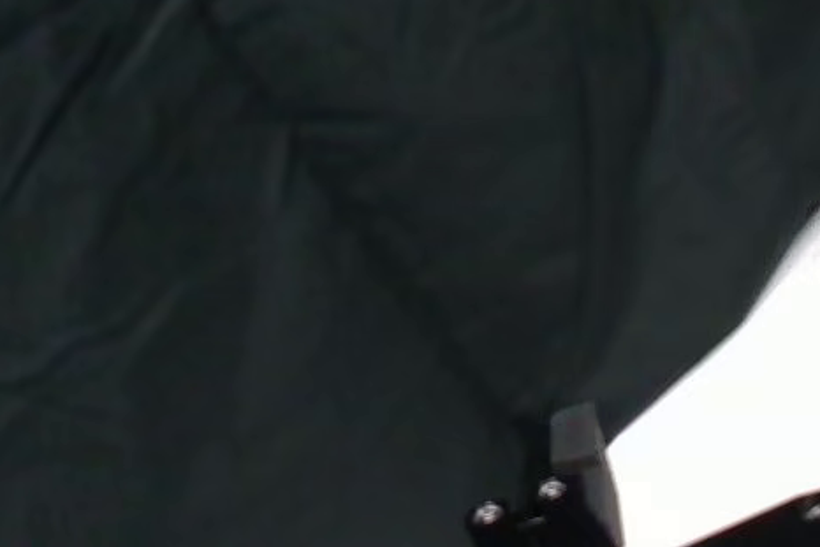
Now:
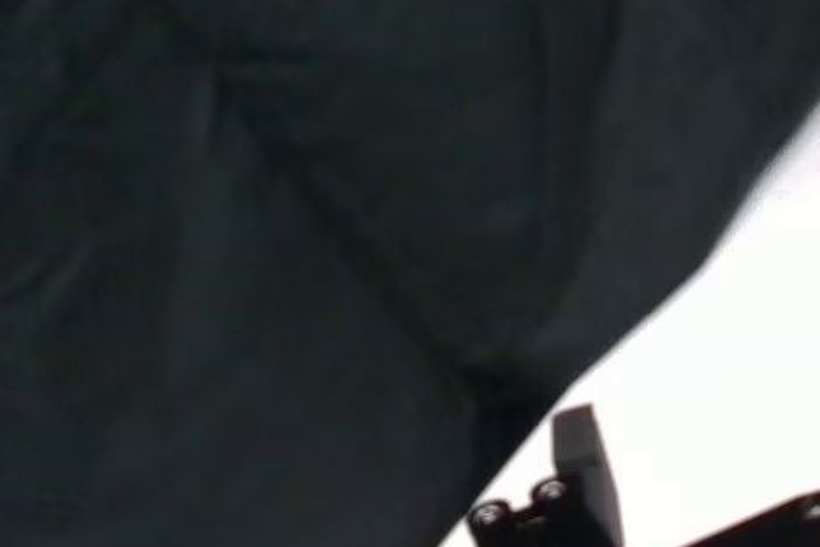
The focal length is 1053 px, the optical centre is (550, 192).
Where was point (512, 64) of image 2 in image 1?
[561, 125]
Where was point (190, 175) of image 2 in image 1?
[262, 225]
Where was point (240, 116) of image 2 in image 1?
[307, 171]
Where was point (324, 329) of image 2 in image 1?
[379, 375]
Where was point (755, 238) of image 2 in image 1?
[792, 296]
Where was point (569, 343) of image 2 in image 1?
[610, 395]
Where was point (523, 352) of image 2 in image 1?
[566, 403]
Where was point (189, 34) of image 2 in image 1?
[264, 94]
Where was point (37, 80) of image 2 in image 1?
[128, 135]
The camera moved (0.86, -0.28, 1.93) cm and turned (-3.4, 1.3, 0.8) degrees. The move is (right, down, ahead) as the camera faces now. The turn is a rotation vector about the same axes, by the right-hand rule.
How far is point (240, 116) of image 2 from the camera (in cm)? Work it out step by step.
Match in image 1: (307, 171)
Lens distortion: small
Without the rotation = (307, 171) rotated by (3.4, -1.3, -0.8) degrees = (280, 112)
Shift in x = 280 - 240 = 40 px
Pixels from centre = 280 - 550 = -270 px
Depth = (focal length × move right - pixels from centre × move ahead) / shift = (1053 × 0.86 - (-270) × 1.93) / 40 = (905.58 - (-521.1)) / 40 = 1426.68 / 40 = 35.7 cm
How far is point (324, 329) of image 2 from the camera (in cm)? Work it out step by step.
Match in image 1: (379, 375)
Lens distortion: small
Without the rotation = (379, 375) rotated by (3.4, -1.3, -0.8) degrees = (358, 314)
Shift in x = 358 - 324 = 34 px
Pixels from centre = 358 - 550 = -192 px
Depth = (focal length × move right - pixels from centre × move ahead) / shift = (1053 × 0.86 - (-192) × 1.93) / 34 = (905.58 - (-370.56)) / 34 = 1276.14 / 34 = 37.5 cm
